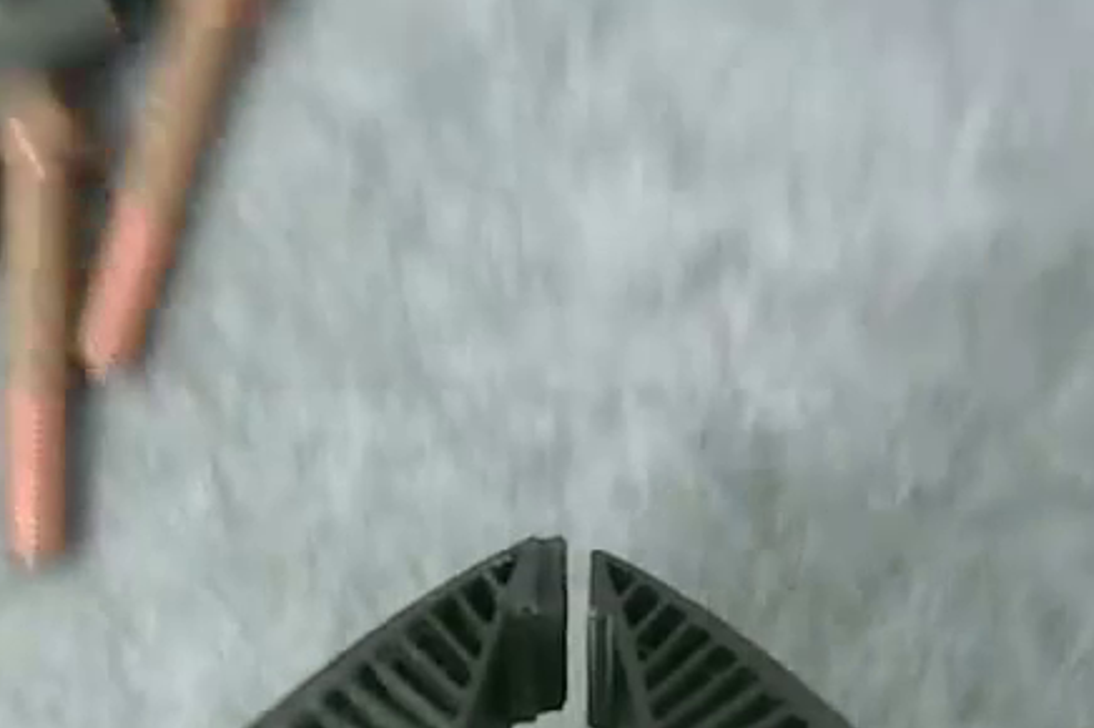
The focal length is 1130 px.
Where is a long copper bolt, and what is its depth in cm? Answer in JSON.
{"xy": [38, 136], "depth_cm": 18.3}
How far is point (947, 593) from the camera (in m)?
0.18
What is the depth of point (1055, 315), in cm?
19.7
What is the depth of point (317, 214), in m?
0.20
